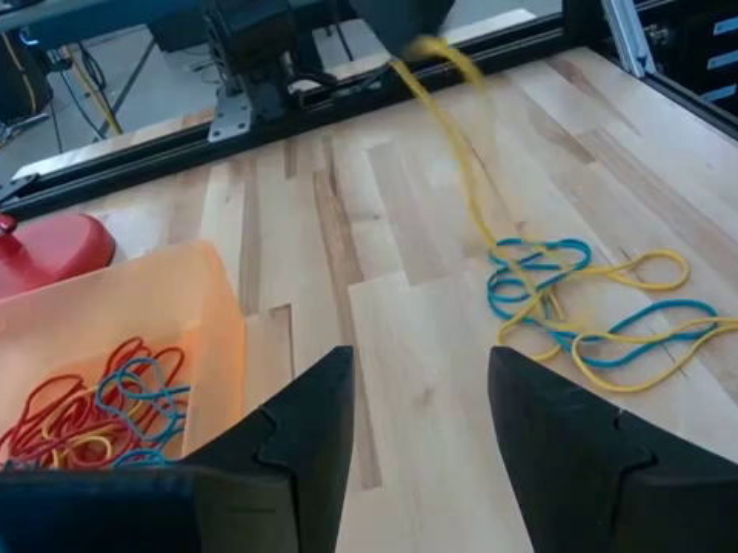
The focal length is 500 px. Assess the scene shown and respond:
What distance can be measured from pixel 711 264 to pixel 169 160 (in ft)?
1.759

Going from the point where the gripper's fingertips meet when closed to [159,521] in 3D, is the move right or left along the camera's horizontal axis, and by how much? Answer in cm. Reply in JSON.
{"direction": "left", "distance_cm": 2.7}

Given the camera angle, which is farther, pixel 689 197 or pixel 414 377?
pixel 689 197

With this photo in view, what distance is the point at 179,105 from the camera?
317.6 centimetres

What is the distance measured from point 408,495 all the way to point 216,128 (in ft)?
1.605

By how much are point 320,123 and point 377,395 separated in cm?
37.8

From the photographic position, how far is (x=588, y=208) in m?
0.363

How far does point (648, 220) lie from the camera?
0.339 m

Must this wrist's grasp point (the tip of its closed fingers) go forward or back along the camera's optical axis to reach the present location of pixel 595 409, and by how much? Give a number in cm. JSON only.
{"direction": "back", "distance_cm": 3.6}

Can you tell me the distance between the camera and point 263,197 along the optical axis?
1.618 feet

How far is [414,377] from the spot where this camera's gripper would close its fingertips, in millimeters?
191

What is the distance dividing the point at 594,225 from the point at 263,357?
24.8 cm

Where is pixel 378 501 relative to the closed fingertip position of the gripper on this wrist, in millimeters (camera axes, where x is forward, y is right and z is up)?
(138, -7, -92)

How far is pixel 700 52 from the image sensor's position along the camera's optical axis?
0.580m

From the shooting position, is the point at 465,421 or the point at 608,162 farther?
the point at 608,162

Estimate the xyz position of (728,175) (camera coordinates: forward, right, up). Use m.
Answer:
(0.349, 0.257, 0.072)

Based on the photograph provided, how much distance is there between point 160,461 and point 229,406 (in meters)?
0.051

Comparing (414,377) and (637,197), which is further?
(637,197)

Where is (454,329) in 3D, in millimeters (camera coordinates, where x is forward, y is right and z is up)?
(313, 54, -34)

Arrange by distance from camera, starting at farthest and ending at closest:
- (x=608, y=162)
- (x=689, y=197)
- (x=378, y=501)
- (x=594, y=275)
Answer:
(x=608, y=162)
(x=689, y=197)
(x=594, y=275)
(x=378, y=501)

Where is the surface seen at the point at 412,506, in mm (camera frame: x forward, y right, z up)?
(241, 21, -112)

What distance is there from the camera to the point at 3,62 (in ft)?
11.248

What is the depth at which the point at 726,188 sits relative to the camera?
34.1 centimetres

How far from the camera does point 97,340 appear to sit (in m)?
0.375

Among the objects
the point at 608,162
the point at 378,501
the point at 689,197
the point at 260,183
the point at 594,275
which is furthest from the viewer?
the point at 260,183

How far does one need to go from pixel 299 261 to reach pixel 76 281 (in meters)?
0.158

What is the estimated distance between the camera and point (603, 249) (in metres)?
0.329
